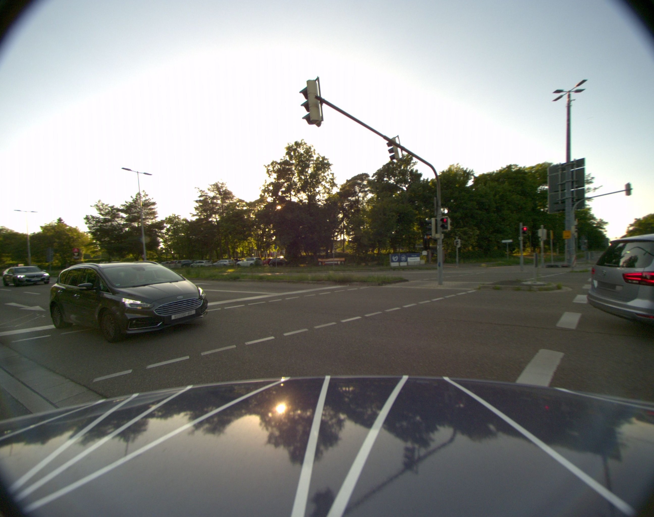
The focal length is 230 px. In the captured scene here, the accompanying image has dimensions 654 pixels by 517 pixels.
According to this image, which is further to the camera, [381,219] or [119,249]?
[119,249]

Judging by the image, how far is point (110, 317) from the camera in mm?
4417

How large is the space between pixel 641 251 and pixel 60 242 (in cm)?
9554

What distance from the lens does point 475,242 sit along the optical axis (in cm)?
3437

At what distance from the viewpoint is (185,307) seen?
17.0ft

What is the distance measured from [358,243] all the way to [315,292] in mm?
19479

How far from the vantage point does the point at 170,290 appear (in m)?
5.53

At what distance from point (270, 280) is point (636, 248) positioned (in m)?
13.6

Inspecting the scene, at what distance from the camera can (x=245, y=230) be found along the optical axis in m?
53.7

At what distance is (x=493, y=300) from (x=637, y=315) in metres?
4.36

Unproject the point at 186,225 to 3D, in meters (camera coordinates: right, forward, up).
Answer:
(-41.52, 67.00, 10.28)

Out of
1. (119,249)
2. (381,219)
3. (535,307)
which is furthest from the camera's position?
(119,249)

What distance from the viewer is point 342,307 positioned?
24.1 feet

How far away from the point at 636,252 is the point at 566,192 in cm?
2237

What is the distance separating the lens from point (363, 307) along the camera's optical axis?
7208 millimetres

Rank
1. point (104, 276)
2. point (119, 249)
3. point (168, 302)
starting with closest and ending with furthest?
point (168, 302), point (104, 276), point (119, 249)

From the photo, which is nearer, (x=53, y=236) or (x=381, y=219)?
(x=381, y=219)

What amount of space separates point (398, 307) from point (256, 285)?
9.41m

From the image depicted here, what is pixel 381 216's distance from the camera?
2981cm

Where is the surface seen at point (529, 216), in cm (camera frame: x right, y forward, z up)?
(3380, 3860, 746)

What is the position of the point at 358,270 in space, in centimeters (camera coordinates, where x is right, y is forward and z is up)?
(320, 2442, -104)

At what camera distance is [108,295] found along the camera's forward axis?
4.70 meters
